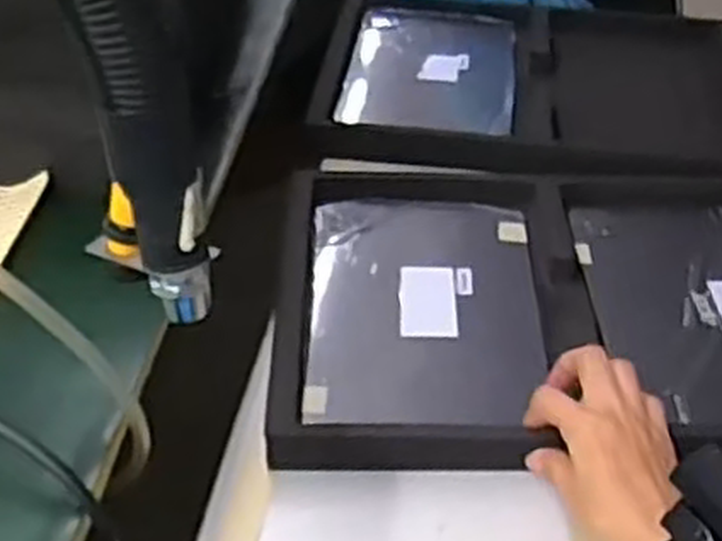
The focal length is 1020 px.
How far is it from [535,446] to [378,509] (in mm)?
105

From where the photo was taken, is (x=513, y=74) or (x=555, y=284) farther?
(x=513, y=74)

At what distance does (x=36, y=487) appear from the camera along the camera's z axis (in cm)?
51.4

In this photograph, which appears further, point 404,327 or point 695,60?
point 695,60

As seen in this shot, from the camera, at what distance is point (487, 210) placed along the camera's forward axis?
0.84 m

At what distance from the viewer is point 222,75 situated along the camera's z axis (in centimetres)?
78.3

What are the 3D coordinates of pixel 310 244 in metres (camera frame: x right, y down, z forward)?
(-0.038, -0.021, 0.794)

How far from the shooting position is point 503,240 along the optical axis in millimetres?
814

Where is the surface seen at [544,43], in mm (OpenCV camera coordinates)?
(197, -244, 1076)

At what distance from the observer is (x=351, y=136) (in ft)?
2.97

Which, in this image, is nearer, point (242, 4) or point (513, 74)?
point (242, 4)

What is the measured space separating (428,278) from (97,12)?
444 millimetres

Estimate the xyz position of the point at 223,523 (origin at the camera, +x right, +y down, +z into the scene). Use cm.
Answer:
(-8.2, 15.3, 62.7)

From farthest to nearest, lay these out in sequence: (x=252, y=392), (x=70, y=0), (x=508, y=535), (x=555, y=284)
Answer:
(x=555, y=284) → (x=252, y=392) → (x=508, y=535) → (x=70, y=0)

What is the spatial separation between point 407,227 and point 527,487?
263mm

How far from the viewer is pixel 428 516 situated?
2.040 feet

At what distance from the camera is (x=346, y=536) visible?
0.61m

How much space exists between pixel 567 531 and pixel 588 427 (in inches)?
2.77

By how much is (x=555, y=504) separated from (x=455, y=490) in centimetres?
6.3

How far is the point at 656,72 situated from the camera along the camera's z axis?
41.77 inches

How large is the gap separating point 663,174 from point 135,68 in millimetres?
627

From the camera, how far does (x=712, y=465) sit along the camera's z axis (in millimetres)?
508

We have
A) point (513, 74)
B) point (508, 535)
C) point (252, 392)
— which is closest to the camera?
point (508, 535)
